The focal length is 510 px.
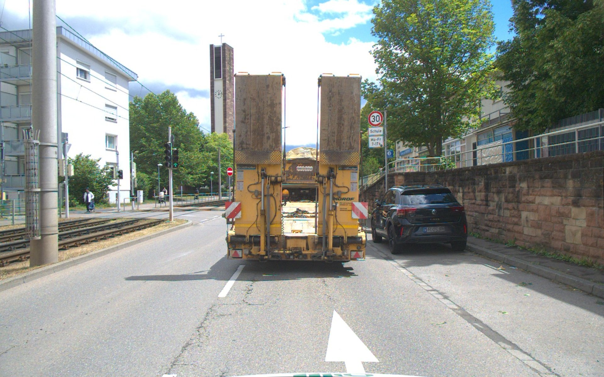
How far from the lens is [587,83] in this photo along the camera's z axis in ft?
46.7

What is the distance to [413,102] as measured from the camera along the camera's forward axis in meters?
21.4

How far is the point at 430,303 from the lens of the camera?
6.84 metres

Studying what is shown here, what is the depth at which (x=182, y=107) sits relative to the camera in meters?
62.6

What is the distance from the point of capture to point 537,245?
1047cm

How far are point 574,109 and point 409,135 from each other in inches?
347

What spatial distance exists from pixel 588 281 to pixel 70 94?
1715 inches

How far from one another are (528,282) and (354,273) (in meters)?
2.93

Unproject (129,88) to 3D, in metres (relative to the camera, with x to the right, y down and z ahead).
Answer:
(-18.11, -9.43, 51.79)

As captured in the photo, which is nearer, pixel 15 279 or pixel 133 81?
pixel 15 279

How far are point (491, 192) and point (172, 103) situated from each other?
5456cm

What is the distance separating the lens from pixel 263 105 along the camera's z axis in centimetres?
885

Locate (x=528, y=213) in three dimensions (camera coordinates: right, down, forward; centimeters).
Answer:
(473, 57, 1082)

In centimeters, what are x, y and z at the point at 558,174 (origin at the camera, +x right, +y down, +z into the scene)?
(474, -20, 957)

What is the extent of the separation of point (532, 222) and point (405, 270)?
3202 millimetres

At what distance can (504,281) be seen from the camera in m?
8.20

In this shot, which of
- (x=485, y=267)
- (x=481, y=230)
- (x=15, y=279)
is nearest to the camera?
(x=15, y=279)

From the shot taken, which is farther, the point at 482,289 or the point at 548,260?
the point at 548,260

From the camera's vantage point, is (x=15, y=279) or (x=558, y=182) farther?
(x=558, y=182)

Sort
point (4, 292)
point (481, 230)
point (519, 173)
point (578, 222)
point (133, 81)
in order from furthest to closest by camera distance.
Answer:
1. point (133, 81)
2. point (481, 230)
3. point (519, 173)
4. point (578, 222)
5. point (4, 292)

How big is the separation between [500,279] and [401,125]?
46.2ft

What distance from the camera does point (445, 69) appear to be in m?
20.4

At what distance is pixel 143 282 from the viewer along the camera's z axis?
826 cm
